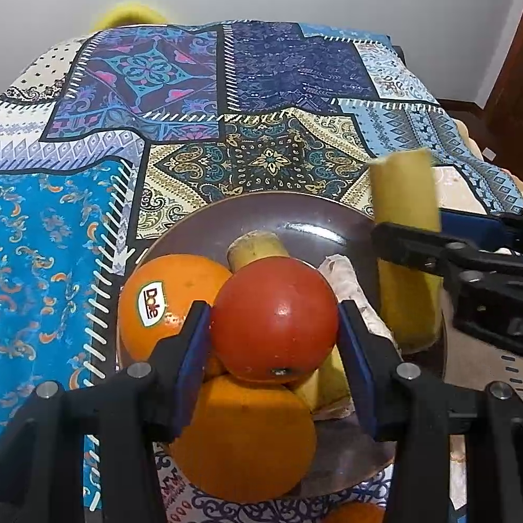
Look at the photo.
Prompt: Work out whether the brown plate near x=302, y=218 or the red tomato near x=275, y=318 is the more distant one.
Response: The brown plate

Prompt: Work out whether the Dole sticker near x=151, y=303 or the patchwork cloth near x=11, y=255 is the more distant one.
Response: The patchwork cloth

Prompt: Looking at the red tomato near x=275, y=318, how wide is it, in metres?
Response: 0.044 metres

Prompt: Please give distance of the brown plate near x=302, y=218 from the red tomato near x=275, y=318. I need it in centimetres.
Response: 13.3 centimetres

